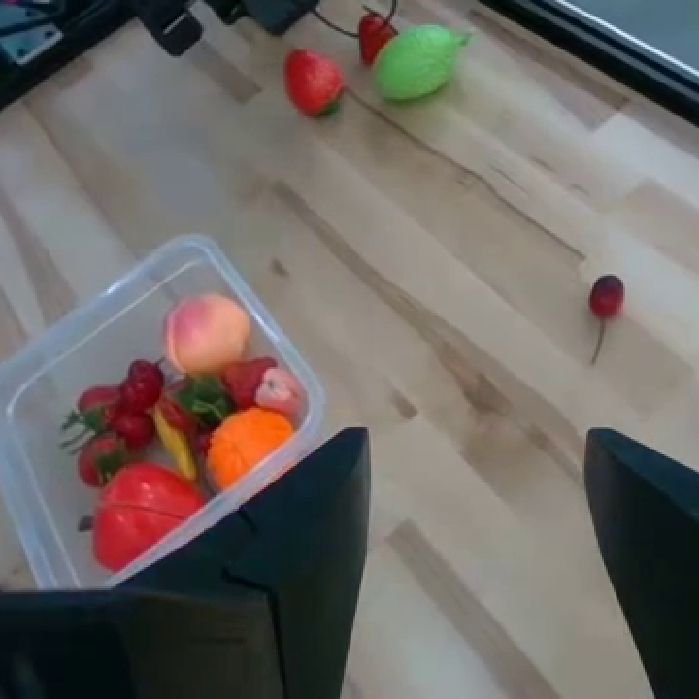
To drag the small pink fruit at pixel (206, 319) away from the small red fruit at pixel (606, 294), should I pull it leftward in the picture? Yes.
Suppose a hand presses on the camera-view left side of the small pink fruit at pixel (206, 319) and shoves it sideways; will the small pink fruit at pixel (206, 319) go toward the gripper or away from the gripper? Toward the gripper.
A crop window starts centred on the image; to move it farther from the small red fruit at pixel (606, 294), should it slide left or right? Left.
